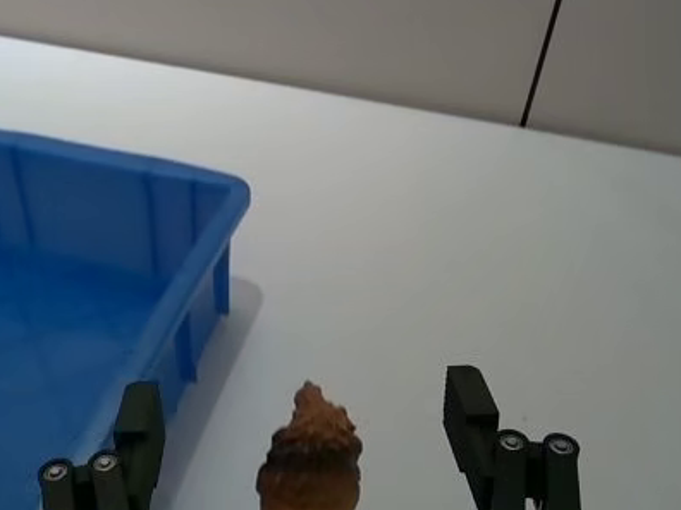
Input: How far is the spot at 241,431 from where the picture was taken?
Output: 29.9 centimetres
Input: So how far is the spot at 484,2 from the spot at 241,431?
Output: 35.8 centimetres
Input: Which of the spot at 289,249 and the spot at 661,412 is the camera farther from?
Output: the spot at 289,249
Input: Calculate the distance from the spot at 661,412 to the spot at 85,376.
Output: 26.9 centimetres
